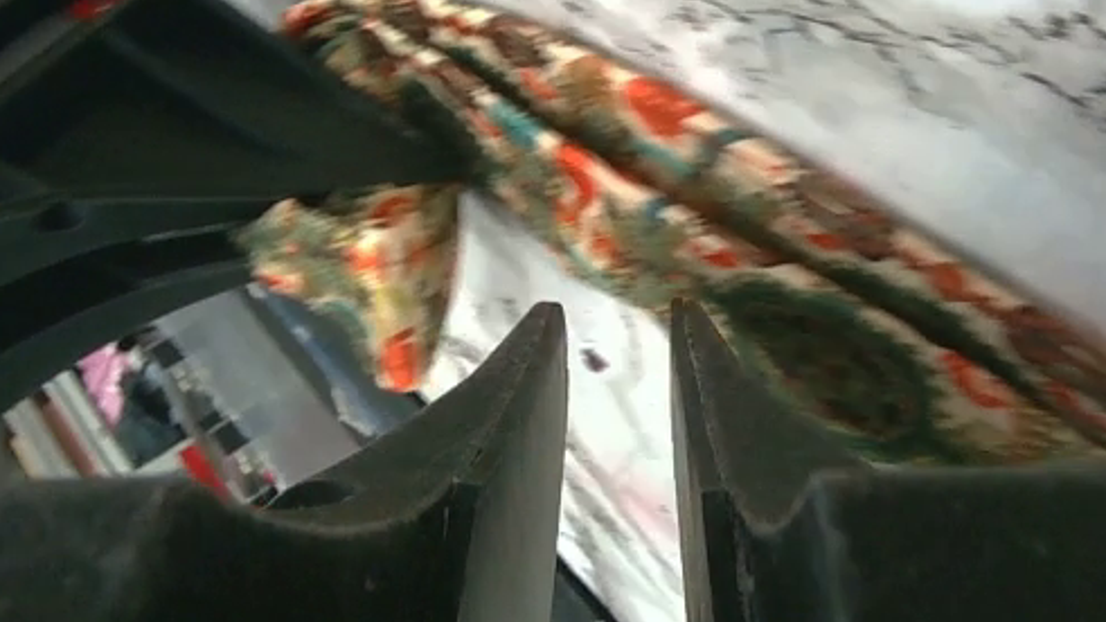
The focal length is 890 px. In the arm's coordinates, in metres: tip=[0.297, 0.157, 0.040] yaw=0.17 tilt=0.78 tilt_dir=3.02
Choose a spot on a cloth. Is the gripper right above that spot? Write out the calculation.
Cloth: at (658, 199)
Spot straight below the gripper: (689, 265)
Offset right in the picture ≈ -0.009 m
Offset up in the picture ≈ 0.010 m
Picture right, in the arm's axes = (cos(yaw), sin(yaw)) = (cos(0.17), sin(0.17)) = (0.986, 0.169)
Picture up, in the arm's axes = (-sin(yaw), cos(yaw)) = (-0.169, 0.986)
Move = offset right × picture right + offset up × picture up = -0.009 × (0.986, 0.169) + 0.010 × (-0.169, 0.986) = (-0.011, 0.008) m
Target = tip + move = (0.297, 0.157) + (-0.011, 0.008) = (0.286, 0.165) m
Length of the move = √((-0.011)² + 0.008²) = 0.014 m
Lined up (within 0.02 m)? 0.014 < 0.02, so yes
